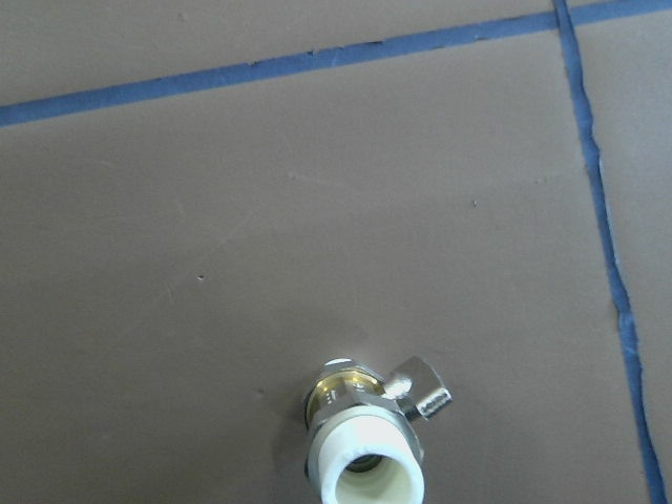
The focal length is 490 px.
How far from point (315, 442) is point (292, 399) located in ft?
0.249

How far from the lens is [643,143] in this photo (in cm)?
26.1

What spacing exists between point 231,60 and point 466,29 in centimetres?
12.2

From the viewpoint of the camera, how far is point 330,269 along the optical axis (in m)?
0.249

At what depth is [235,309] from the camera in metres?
0.245

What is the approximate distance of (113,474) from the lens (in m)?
0.241

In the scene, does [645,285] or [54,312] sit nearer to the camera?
[54,312]

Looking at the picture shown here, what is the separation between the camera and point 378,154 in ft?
0.822

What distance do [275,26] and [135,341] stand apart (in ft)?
0.566

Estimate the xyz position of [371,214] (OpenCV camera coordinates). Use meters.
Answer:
(0.018, -0.021, 0.250)

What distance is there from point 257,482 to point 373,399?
0.104 m

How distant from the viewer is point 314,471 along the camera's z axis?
165 millimetres

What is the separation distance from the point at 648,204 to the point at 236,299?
22.4cm

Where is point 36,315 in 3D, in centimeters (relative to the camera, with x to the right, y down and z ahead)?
(-14.7, 3.0, 23.8)

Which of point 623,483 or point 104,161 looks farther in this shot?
point 623,483

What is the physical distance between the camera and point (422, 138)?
25.2 cm

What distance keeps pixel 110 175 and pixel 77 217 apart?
26 mm

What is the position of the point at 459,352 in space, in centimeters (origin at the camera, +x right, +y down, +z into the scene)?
(6.4, 5.1, 25.4)

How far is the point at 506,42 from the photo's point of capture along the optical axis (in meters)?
0.256

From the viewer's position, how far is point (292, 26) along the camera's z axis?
0.247 meters
